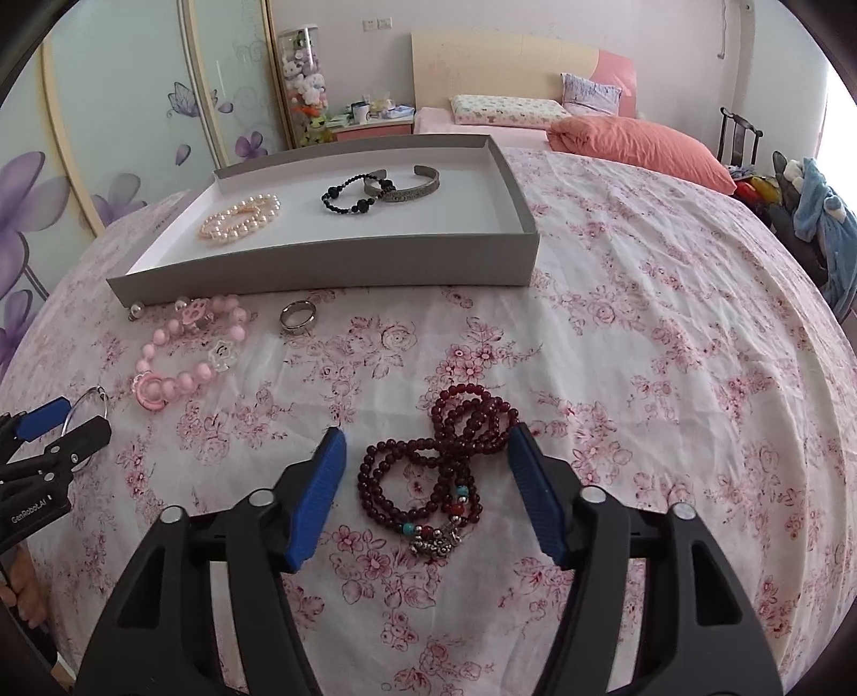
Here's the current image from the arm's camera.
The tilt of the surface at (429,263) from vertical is 4 degrees.
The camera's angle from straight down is 39 degrees.
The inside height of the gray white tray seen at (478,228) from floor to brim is 3.2 cm.
